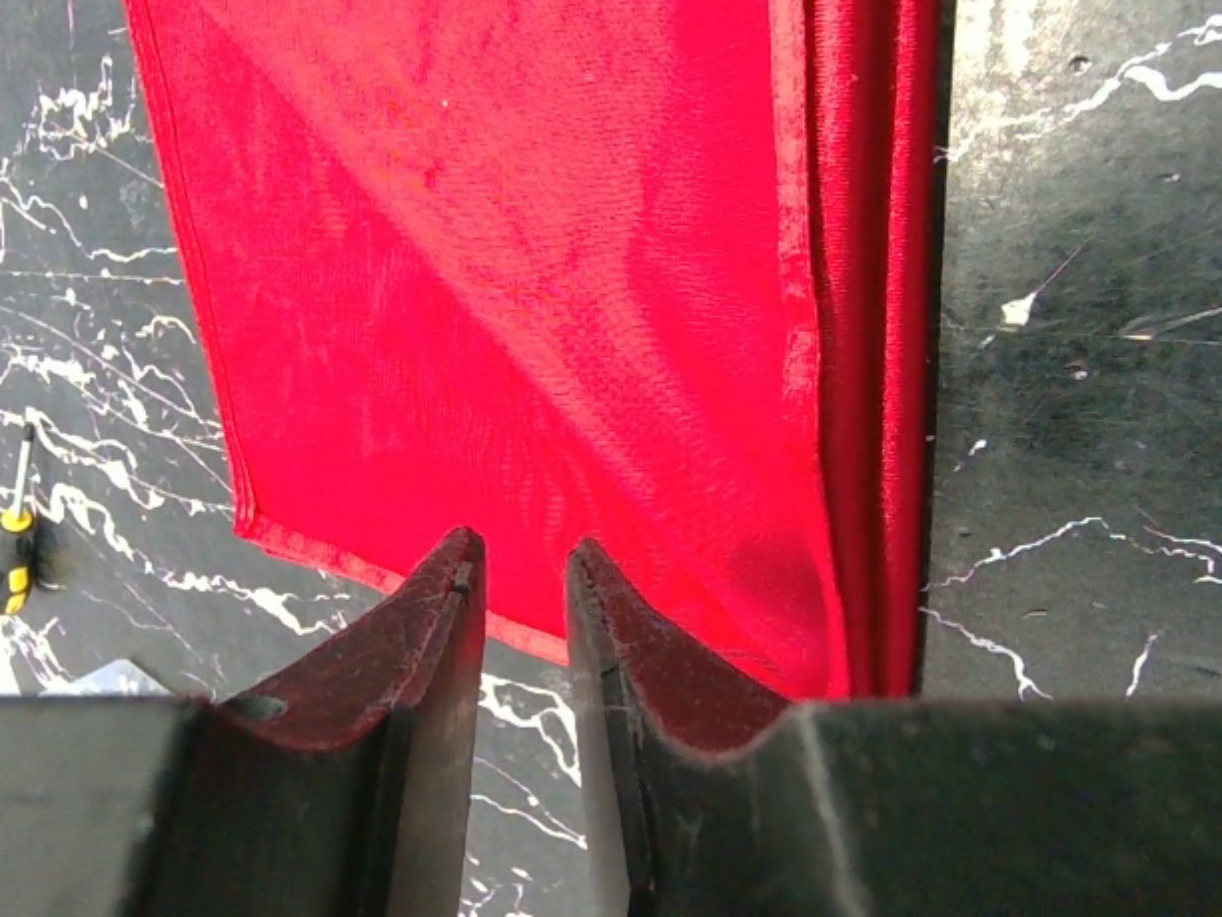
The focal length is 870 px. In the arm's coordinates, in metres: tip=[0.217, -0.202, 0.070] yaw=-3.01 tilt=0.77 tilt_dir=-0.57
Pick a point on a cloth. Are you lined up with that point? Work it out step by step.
Cloth: at (548, 178)
Where the gripper would land if it went straight down: (662, 453)
Offset right in the image ≈ -0.033 m
Offset up in the image ≈ 0.054 m
Image right, in the arm's axes = (cos(yaw), sin(yaw)) = (cos(-3.01), sin(-3.01)) = (-0.991, -0.131)
Image up, in the arm's axes = (-sin(yaw), cos(yaw)) = (0.131, -0.991)
Move = offset right * image right + offset up * image up = -0.033 * (-0.991, -0.131) + 0.054 * (0.131, -0.991) = (0.040, -0.049) m
Goal = tip + move = (0.217, -0.202) + (0.040, -0.049) = (0.257, -0.251) m
Distance to move = sqrt(0.040^2 + (-0.049)^2) = 0.063 m
Lined up (within 0.02 m)? 0.063 >= 0.02, so no
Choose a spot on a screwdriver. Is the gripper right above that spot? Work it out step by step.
Screwdriver: at (6, 576)
Where the gripper would land if it went straight down: (662, 453)
Offset right in the image ≈ -0.402 m
Offset up in the image ≈ -0.184 m
Image right, in the arm's axes = (cos(yaw), sin(yaw)) = (cos(-3.01), sin(-3.01)) = (-0.991, -0.131)
Image up, in the arm's axes = (-sin(yaw), cos(yaw)) = (0.131, -0.991)
Move = offset right * image right + offset up * image up = -0.402 * (-0.991, -0.131) + (-0.184) * (0.131, -0.991) = (0.374, 0.235) m
Goal = tip + move = (0.217, -0.202) + (0.374, 0.235) = (0.591, 0.033) m
Distance to move = sqrt(0.374^2 + 0.235^2) = 0.442 m
Lined up (within 0.02 m)? 0.442 >= 0.02, so no
